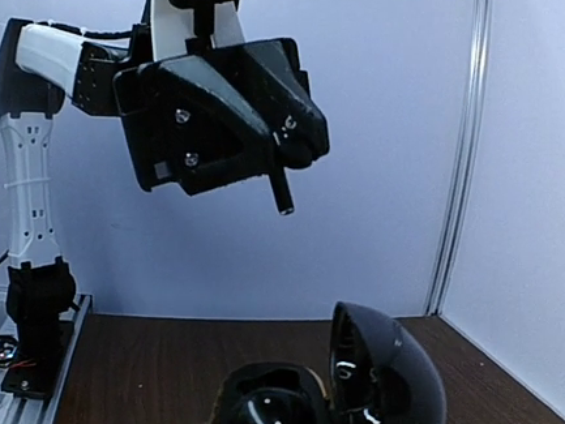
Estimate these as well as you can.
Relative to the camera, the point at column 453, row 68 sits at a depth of 32.9 in.
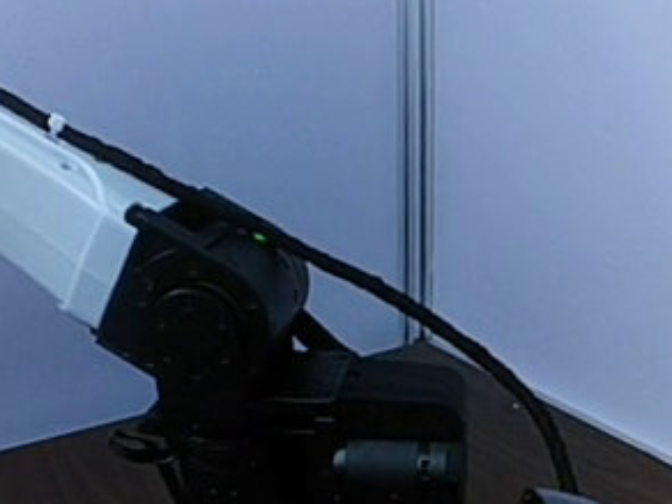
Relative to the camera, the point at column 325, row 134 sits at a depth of 35.3 in.
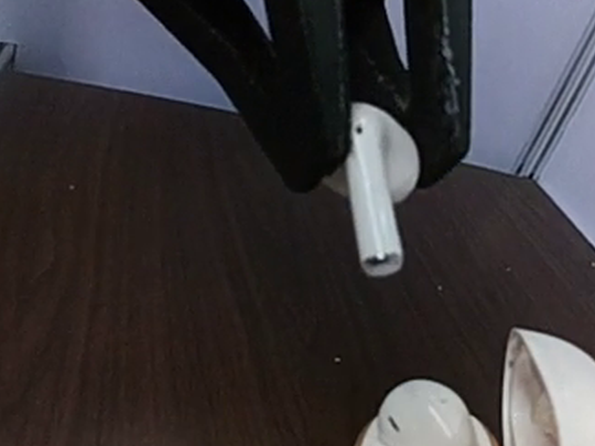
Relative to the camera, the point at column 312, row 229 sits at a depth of 21.0 in.
